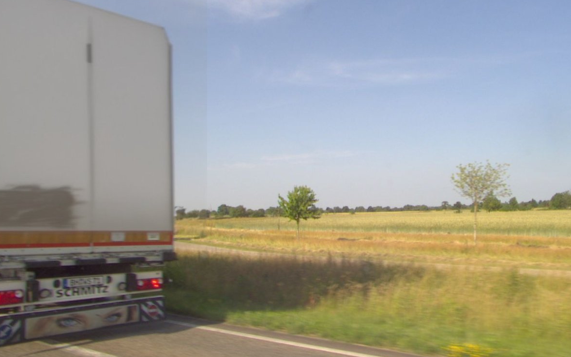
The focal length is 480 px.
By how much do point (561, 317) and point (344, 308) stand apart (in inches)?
146

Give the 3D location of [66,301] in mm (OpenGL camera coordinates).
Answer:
(-2756, -1517, -6375)

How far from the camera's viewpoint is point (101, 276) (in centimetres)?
675

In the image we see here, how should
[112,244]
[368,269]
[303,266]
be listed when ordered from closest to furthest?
[112,244] → [368,269] → [303,266]

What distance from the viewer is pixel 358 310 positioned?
8.53m

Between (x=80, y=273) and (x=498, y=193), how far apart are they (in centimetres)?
2078

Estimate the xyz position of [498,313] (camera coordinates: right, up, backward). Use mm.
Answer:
(4011, -2431, -8373)

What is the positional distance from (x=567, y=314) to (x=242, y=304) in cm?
586

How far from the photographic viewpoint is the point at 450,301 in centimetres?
756

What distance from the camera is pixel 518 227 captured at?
40264 mm

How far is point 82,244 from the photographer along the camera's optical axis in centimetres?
638

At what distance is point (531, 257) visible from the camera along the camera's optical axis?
66.0ft

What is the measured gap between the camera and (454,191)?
2342 cm

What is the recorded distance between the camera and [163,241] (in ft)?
23.8

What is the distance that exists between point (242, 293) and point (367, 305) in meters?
3.45

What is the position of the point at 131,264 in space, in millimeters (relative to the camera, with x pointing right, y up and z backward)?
(-2188, -1200, -7146)

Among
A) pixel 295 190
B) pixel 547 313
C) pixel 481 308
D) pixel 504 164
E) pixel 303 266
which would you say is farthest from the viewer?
pixel 295 190

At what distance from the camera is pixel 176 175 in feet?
24.7

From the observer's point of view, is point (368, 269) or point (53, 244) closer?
point (53, 244)

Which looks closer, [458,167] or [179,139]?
[179,139]

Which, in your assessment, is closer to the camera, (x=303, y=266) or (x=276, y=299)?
(x=276, y=299)

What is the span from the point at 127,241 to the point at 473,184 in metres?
20.7

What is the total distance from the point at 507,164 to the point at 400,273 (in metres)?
13.6
